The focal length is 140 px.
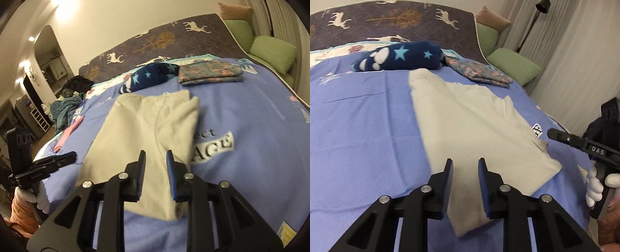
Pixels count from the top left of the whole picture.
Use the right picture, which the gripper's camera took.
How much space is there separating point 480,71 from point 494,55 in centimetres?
99.6

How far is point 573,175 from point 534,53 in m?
1.297

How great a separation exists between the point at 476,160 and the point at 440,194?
3.77 inches

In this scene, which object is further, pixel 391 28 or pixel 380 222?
pixel 391 28

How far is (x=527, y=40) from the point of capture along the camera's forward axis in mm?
1144

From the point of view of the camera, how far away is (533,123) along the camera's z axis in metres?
0.337

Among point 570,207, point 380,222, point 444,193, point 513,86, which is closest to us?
point 380,222

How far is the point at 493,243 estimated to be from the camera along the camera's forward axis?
0.348ft

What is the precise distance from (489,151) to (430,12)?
1.279m

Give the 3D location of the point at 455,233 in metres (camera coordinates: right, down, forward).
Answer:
(-0.009, 0.107, 0.107)

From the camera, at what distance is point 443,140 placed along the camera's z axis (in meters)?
0.170

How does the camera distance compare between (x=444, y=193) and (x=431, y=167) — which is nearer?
(x=444, y=193)

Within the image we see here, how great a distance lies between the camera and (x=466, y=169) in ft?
0.505

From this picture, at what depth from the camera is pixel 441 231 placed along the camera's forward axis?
106 mm

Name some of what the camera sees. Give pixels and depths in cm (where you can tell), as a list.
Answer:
- blue bedspread [350,127]: 15.0 cm
- cream garment [472,125]: 20.8 cm
- navy star blanket [400,59]: 36.7 cm
- folded floral cloth [481,71]
- dark deer-print headboard [384,25]: 68.4 cm

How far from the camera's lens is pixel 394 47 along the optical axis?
36.4cm

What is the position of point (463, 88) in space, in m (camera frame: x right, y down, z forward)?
(-0.004, -0.091, 0.324)

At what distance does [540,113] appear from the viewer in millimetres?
513
